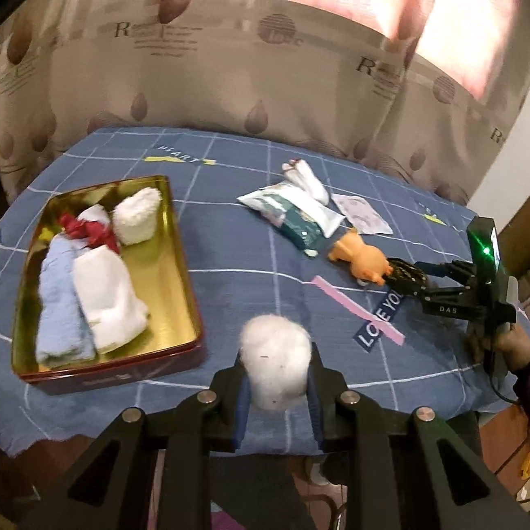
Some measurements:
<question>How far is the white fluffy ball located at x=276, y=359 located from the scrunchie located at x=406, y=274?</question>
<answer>about 28.5 centimetres</answer>
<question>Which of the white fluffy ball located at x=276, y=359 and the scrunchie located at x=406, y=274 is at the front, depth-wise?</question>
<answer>the white fluffy ball</answer>
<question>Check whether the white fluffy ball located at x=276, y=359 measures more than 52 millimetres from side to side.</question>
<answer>no</answer>
